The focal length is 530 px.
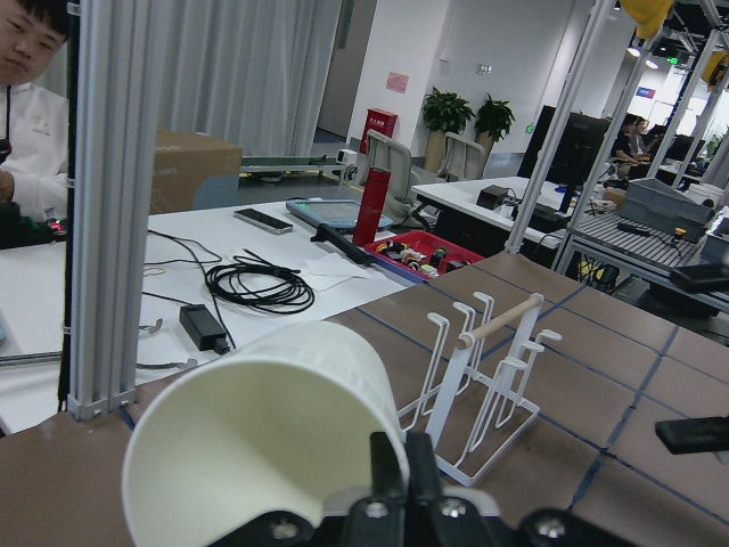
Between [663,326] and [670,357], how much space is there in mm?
183

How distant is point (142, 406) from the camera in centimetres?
62.3

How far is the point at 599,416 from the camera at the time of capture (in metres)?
0.841

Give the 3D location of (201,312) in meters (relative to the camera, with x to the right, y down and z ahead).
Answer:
(-0.295, 0.066, 0.937)

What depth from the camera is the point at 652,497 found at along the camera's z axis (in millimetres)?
691

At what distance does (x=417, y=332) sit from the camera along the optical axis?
0.964 metres

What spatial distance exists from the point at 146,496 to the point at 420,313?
2.916ft

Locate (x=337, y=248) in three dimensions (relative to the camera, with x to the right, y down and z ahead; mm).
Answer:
(-81, -73, 1445)

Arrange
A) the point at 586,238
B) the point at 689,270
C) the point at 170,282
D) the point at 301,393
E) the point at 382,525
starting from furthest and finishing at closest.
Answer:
the point at 586,238 > the point at 170,282 > the point at 689,270 > the point at 301,393 > the point at 382,525

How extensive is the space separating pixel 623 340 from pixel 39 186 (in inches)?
55.77

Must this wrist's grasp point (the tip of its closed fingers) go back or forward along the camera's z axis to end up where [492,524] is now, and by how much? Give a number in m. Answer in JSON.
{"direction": "back", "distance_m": 0.047}

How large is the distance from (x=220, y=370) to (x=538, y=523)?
122 mm

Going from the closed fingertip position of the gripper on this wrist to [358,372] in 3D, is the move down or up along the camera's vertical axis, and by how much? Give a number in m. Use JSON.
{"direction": "up", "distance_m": 0.027}

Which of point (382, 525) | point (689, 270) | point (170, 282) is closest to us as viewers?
point (382, 525)

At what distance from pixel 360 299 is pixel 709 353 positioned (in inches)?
31.16

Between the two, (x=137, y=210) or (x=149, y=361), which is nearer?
(x=137, y=210)

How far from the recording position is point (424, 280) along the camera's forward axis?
4.303ft

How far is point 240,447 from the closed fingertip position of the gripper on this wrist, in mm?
72

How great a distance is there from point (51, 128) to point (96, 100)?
3.734 feet

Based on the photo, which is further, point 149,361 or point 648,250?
point 648,250

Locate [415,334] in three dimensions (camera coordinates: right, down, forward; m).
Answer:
(0.086, 0.106, 0.953)

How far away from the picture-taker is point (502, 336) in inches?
40.28

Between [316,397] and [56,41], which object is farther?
[56,41]

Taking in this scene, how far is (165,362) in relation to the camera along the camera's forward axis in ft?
2.731

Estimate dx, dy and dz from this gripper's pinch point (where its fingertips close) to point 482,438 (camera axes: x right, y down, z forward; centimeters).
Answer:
(14.3, 16.2, 55.4)

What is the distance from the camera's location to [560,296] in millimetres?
1296

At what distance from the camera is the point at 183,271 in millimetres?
1130
